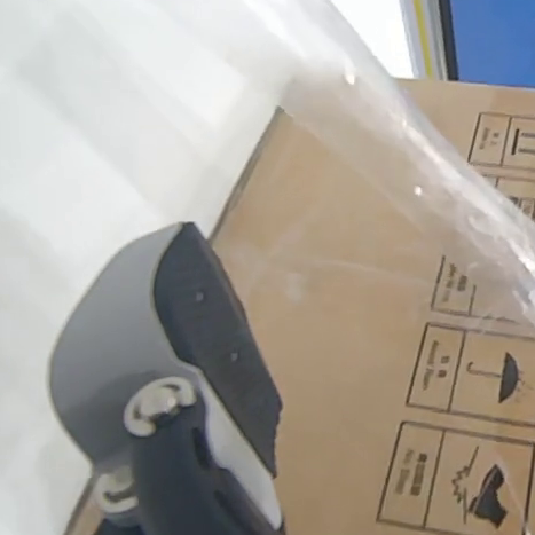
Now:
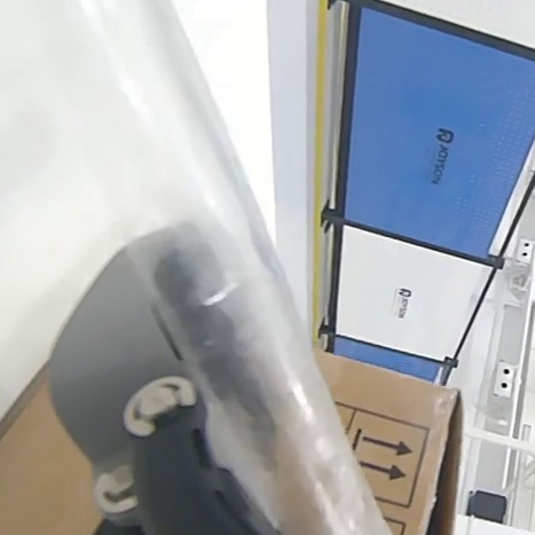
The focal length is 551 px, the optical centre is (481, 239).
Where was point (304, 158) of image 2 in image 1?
[414, 73]
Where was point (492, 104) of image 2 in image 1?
out of view
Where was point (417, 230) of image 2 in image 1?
hidden
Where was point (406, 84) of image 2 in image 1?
out of view
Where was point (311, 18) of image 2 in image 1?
out of view
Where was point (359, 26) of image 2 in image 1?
out of view
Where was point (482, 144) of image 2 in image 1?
out of view
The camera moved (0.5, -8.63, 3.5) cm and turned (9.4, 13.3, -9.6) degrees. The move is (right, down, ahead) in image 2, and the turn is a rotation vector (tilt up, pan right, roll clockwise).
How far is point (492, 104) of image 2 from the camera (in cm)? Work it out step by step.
Same point in image 1: out of view, so can't triangulate
Depth by eye ≈ 252.3 cm
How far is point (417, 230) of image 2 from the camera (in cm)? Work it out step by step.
Same point in image 1: hidden, so can't triangulate
Depth by eye ≈ 322.3 cm
